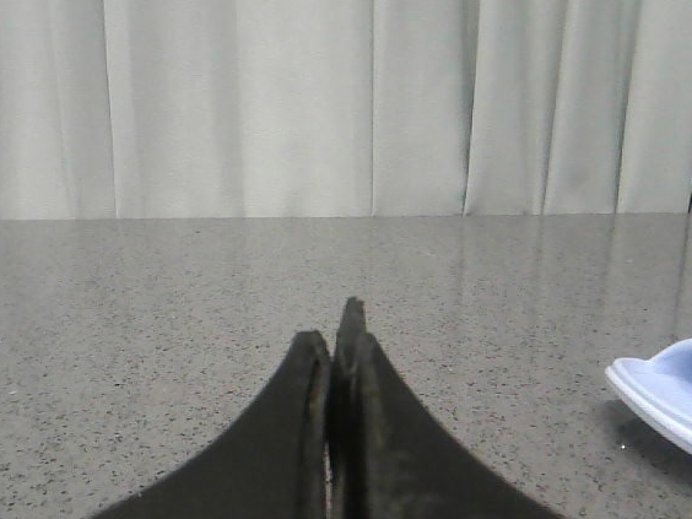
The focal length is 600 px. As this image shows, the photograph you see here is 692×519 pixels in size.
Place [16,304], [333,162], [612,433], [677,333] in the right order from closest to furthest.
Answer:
[612,433] < [677,333] < [16,304] < [333,162]

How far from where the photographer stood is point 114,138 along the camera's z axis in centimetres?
70.6

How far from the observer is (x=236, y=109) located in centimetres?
70.6

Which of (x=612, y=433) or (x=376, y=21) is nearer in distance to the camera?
(x=612, y=433)

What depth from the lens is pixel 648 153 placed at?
75.4 cm

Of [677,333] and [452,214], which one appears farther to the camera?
[452,214]

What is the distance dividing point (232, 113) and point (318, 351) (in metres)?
0.635

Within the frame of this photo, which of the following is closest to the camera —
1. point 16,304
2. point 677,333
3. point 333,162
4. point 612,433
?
point 612,433

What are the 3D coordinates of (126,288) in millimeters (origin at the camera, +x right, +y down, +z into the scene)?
(-185, 25, 509)

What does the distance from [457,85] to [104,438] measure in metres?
0.563

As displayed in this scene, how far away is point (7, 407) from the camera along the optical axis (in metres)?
0.330

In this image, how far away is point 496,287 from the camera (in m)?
0.513

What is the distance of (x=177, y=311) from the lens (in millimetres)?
461

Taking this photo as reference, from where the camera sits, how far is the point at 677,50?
715 millimetres

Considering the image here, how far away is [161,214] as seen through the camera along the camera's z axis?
74.4 centimetres

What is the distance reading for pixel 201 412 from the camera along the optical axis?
0.324 metres

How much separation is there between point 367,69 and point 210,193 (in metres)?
0.242

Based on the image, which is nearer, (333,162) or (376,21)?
(376,21)

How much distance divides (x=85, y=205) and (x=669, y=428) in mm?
668

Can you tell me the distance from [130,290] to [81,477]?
250 mm

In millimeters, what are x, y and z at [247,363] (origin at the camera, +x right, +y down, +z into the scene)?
(-62, 65, 378)

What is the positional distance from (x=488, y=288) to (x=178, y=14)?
457mm

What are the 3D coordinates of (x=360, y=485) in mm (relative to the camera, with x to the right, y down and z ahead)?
(2, 28, 77)
